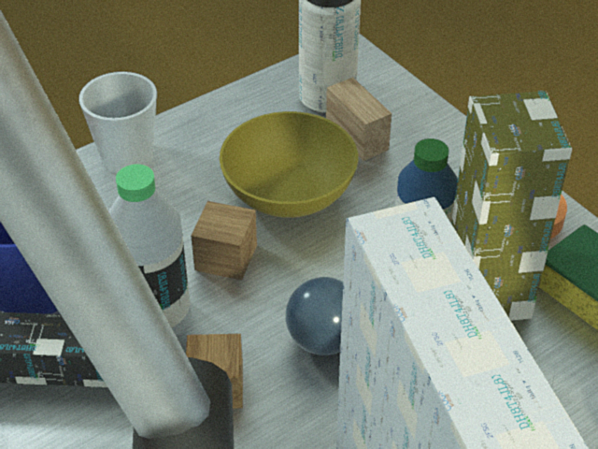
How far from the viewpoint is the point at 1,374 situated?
2.947 feet

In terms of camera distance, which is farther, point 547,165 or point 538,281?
point 538,281

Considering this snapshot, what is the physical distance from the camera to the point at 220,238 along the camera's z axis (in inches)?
37.88

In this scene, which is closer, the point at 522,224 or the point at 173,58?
the point at 522,224

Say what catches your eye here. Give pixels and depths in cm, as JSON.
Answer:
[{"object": "box", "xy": [510, 192], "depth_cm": 83.9}, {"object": "bowl", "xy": [289, 163], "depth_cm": 109.4}]

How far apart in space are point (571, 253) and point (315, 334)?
0.821 ft

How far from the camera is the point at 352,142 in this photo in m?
1.051

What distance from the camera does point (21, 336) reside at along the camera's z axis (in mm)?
890

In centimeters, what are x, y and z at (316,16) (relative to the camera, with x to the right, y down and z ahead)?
(1.7, -20.7, 106.8)

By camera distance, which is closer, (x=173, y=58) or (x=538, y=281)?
(x=538, y=281)

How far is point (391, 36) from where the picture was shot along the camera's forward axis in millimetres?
2667

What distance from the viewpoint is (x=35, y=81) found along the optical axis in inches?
20.21

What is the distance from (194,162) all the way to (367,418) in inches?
18.48

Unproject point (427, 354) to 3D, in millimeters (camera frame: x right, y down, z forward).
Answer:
(68, 69, 569)

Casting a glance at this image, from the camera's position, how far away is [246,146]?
1.079 metres

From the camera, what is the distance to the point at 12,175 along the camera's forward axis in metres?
0.520

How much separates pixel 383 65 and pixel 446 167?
31.0 centimetres

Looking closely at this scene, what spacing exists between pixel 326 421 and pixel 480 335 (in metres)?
0.328
